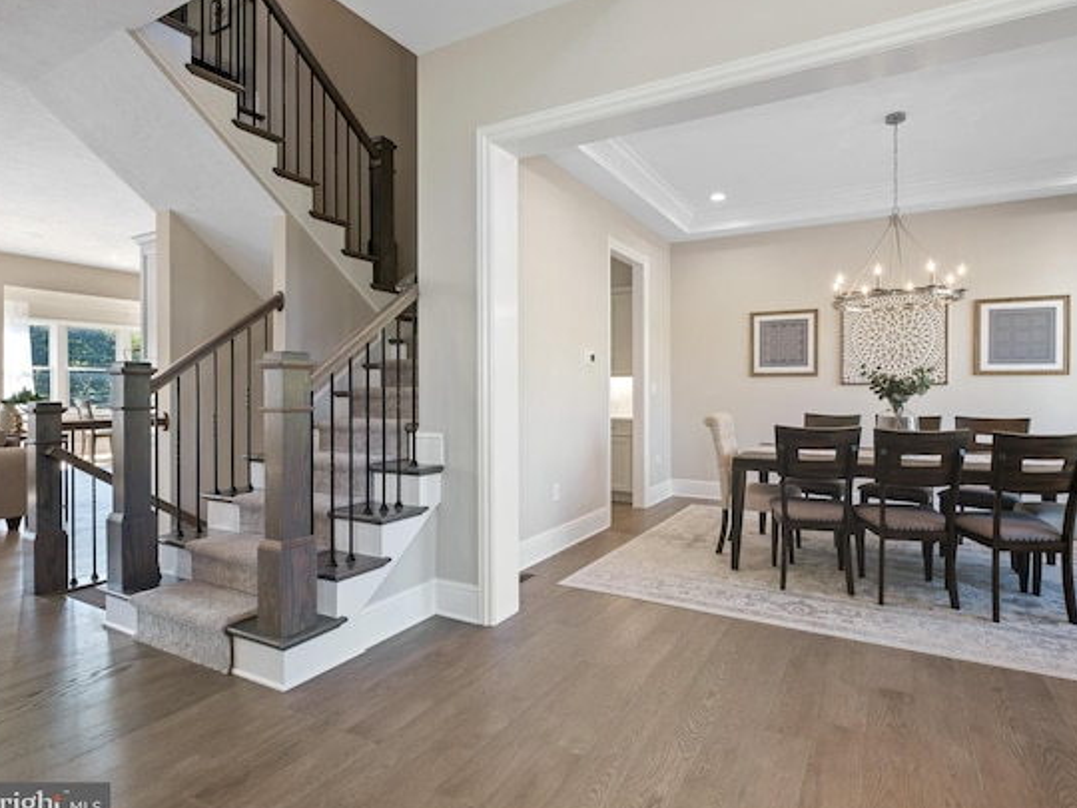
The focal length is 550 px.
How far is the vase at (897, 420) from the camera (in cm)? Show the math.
Endpoints: (874, 419), (915, 421)
Real size: about 27.7 cm
Apparent size = sqrt((915 - 874)^2 + (421 - 419)^2) = 41 px
Distance from the camera = focal length * real size / apparent size = 550 * 27.7 / 41 = 371.6 cm
